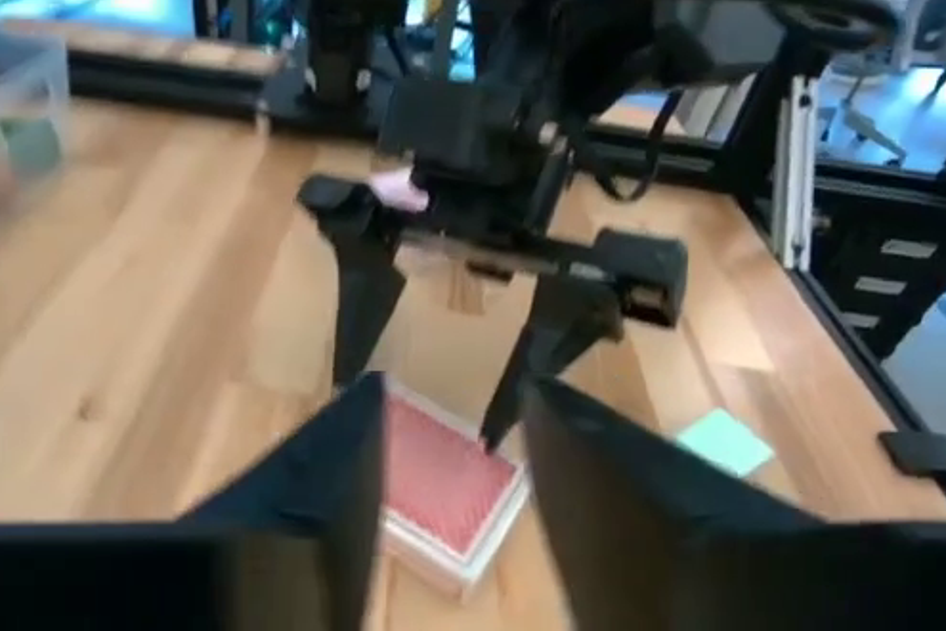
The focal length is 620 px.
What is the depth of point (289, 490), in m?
0.064
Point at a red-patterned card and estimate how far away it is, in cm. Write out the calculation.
Pixel: (459, 486)
Edges: (392, 551), (469, 426)
Apparent span = √((469 - 392)² + (551 - 426)²) = 147 px
Physical span ≈ 6.4 cm
Distance from the camera = focal length · physical span / apparent span = 620 · 6.4 / 147 = 27.0 cm
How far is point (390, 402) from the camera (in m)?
0.286
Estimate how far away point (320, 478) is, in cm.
6.7
